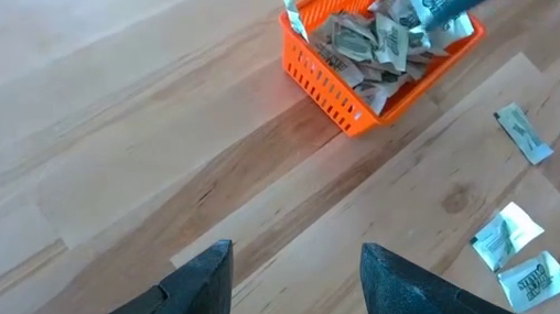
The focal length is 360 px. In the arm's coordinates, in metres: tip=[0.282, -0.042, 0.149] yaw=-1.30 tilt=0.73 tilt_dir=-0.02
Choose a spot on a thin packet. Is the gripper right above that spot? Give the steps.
Thin packet: pixel (537, 279)
Spot straight below the gripper: (229, 298)
Gap right in the picture: about 0.263 m
Gap up in the picture: about 0.018 m
Picture right, in the arm's axes = (cos(yaw), sin(yaw)) = (cos(-1.30), sin(-1.30)) = (0.267, -0.964)
Picture up, in the arm's axes = (-sin(yaw), cos(yaw)) = (0.964, 0.267)
Move = gap right * picture right + gap up * picture up = 0.263 * (0.267, -0.964) + 0.018 * (0.964, 0.267) = (0.088, -0.249) m
Target = tip + move = (0.282, -0.042) + (0.088, -0.249) = (0.370, -0.291) m
Distance to move = sqrt(0.088^2 + (-0.249)^2) = 0.264 m
Lined up (within 0.02 m)? 0.264 >= 0.02, so no
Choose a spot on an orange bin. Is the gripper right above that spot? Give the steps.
Orange bin: pixel (307, 68)
Spot straight below the gripper: (229, 298)
Gap right in the picture: about 0.048 m
Gap up in the picture: about 0.172 m
Picture right, in the arm's axes = (cos(yaw), sin(yaw)) = (cos(-1.30), sin(-1.30)) = (0.267, -0.964)
Picture up, in the arm's axes = (-sin(yaw), cos(yaw)) = (0.964, 0.267)
Move = gap right * picture right + gap up * picture up = 0.048 * (0.267, -0.964) + 0.172 * (0.964, 0.267) = (0.179, 0.000) m
Target = tip + move = (0.282, -0.042) + (0.179, 0.000) = (0.461, -0.042) m
Distance to move = sqrt(0.179^2 + 0.000^2) = 0.179 m
Lined up (within 0.02 m)? 0.179 >= 0.02, so no
